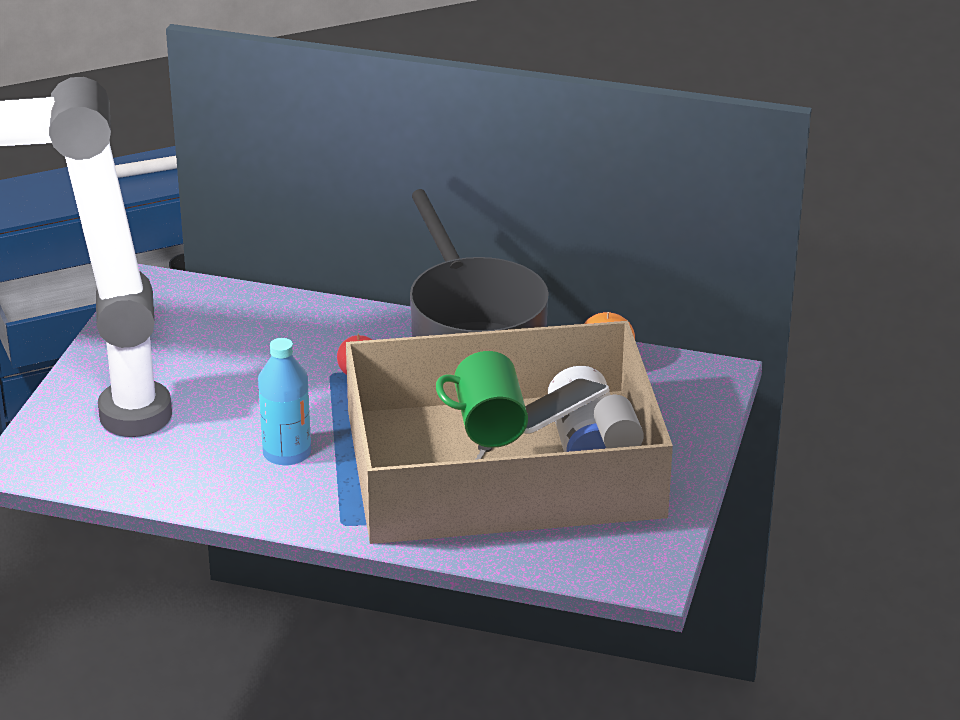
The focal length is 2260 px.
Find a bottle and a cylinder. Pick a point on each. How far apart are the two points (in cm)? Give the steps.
Bottle: pixel (284, 406), depth: about 305.7 cm
Cylinder: pixel (618, 422), depth: about 296.2 cm
Difference in the image plane: about 44.6 cm
Depth difference = 305.7 - 296.2 = 9.5 cm
Total distance = sqrt(difference in the image plane^2 + depth difference^2) = sqrt(44.6^2 + 9.5^2) = 45.6 cm
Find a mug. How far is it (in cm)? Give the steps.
Location: (487, 399)
Edges: (462, 361), (518, 437)
Apparent size = sqrt((518 - 462)^2 + (437 - 361)^2) = 94 px
Physical size: about 12.8 cm
Depth = focal length * physical size / apparent size = 2260 * 12.8 / 94 = 307.7 cm
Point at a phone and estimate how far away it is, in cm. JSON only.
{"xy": [562, 402], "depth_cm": 305.8}
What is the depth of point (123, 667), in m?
3.990
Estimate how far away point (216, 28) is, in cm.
596.7
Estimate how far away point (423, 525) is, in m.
2.968
